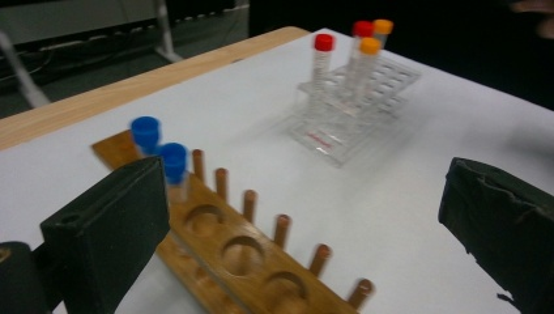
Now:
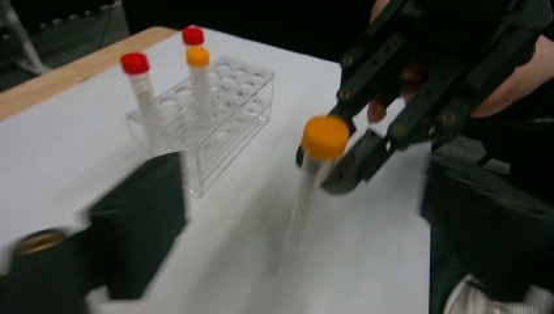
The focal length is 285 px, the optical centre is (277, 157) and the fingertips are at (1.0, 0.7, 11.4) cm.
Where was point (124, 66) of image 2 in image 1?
[316, 43]
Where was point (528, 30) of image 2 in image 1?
out of view
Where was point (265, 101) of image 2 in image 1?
[402, 100]
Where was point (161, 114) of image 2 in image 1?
[325, 89]
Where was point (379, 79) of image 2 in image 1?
out of view
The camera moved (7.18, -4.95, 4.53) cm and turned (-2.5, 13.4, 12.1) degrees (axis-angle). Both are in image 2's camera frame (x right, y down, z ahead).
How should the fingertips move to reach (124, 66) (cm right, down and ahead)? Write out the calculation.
Same point in image 1: (316, 43)
Lens distortion: small
With the camera's turn undone = (316, 43) rotated by (2.5, -13.4, -12.1) degrees = (223, 29)
Disparity in x = 223 - 124 = 99 px
Pixels from centre = 223 - 277 = -54 px
Depth = (focal length * move right - pixels from centre * move ahead) / disparity = (285 * 7.18 - (-54) * 4.53) / 99 = (2046.3 - (-244.62)) / 99 = 2290.92 / 99 = 23.1 cm
Right of the camera = (x - centre x) * depth / focal length = (124 - 277) * 23.1 / 285 = -12.4 cm
Down from the camera = (y - centre y) * depth / focal length = (66 - 157) * 23.1 / 285 = -7.4 cm
From the fingertips = (right, down, depth) - fingertips = (-12.4, -7.4, 23.1) - (1.0, 0.7, 11.4) = (-13.4, -8.1, 11.7) cm
Would the fingertips close on that exact spot? no
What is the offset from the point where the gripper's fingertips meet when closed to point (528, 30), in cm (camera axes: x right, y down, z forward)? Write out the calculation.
Same point in image 1: out of view, so can't triangulate
Depth by eye: about 12.9 cm
Right of the camera = (x - centre x) * depth / focal length = (528 - 277) * 12.9 / 285 = 11.4 cm
Down from the camera = (y - centre y) * depth / focal length = (30 - 157) * 12.9 / 285 = -5.7 cm
From the fingertips = (right, down, depth) - fingertips = (11.4, -5.7, 12.9) - (1.0, 0.7, 11.4) = (10.4, -6.4, 1.5) cm
Would the fingertips close on that exact spot? no
